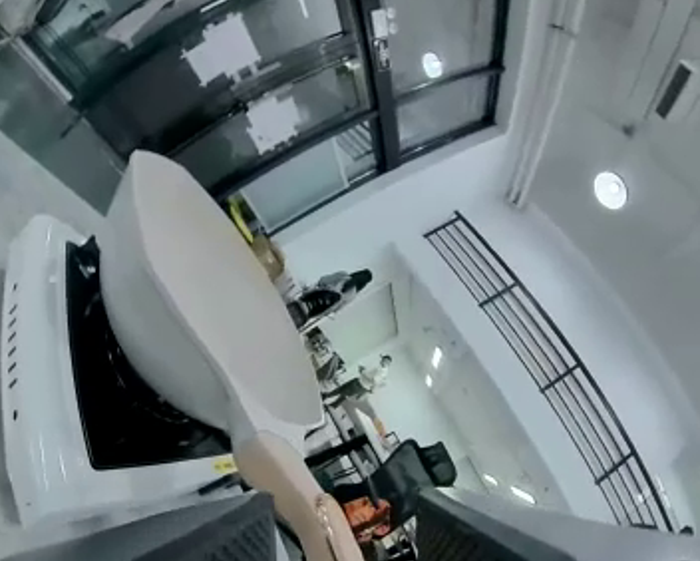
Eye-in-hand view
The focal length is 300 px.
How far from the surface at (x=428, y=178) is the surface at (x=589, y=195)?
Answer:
About 2.26 m.
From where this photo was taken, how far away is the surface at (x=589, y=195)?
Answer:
3.54 m or so.
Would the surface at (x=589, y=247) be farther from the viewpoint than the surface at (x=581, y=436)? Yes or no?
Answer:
Yes.
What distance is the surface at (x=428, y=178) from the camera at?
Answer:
Its depth is about 3.82 m.
